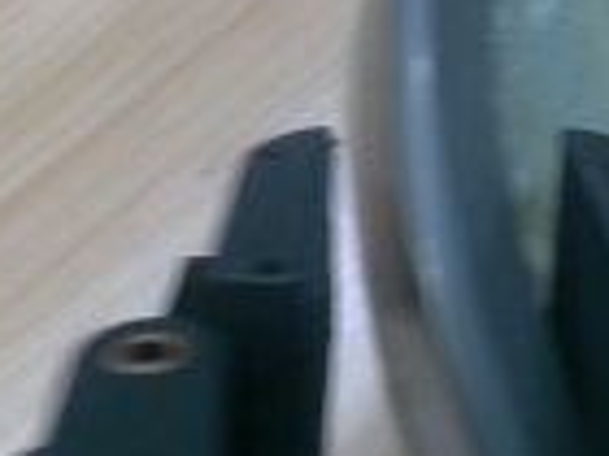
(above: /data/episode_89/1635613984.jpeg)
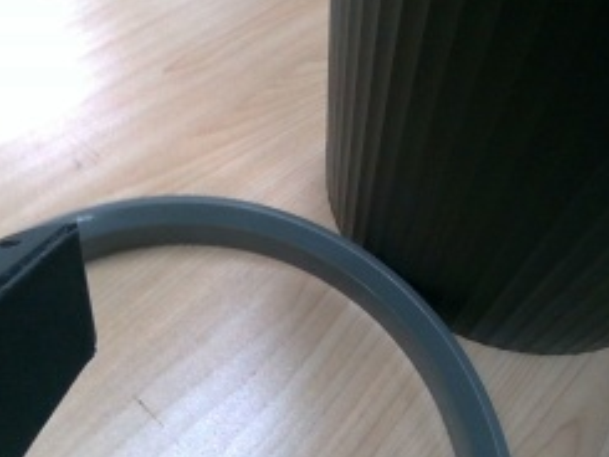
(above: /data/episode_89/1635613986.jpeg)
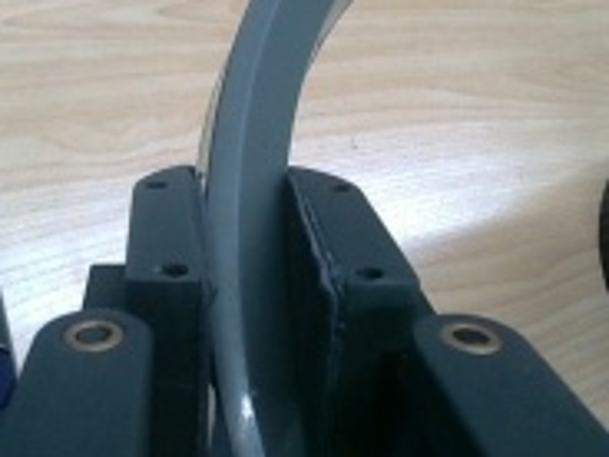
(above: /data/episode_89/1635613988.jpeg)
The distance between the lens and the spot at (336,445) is 9 cm.
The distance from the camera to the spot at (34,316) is 28 cm.
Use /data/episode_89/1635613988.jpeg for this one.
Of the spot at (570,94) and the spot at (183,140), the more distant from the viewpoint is the spot at (570,94).
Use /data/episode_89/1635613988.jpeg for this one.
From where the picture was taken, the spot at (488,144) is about 40 cm away.
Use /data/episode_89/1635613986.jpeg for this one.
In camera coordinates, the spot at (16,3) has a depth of 37 cm.
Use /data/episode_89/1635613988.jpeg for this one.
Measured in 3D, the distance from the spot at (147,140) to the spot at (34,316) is 10 cm.
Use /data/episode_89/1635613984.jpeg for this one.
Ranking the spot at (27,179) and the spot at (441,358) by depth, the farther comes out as the spot at (27,179).
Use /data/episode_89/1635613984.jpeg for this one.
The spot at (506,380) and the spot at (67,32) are 37 cm apart.
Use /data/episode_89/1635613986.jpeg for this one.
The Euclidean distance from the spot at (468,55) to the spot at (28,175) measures 23 cm.
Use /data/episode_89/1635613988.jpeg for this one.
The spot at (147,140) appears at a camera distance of 33 cm.
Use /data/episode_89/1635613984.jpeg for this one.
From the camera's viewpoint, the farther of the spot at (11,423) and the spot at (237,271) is the spot at (11,423).
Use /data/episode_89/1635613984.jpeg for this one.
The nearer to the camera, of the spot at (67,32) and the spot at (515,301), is the spot at (515,301).
